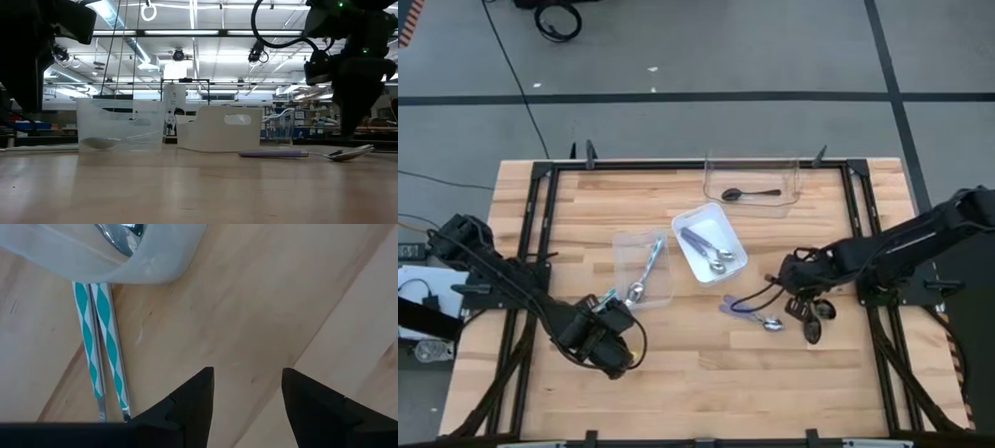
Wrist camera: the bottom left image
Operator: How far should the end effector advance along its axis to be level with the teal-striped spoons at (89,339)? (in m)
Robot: Estimated 0.057m.
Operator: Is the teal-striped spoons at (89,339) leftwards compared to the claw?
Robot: yes
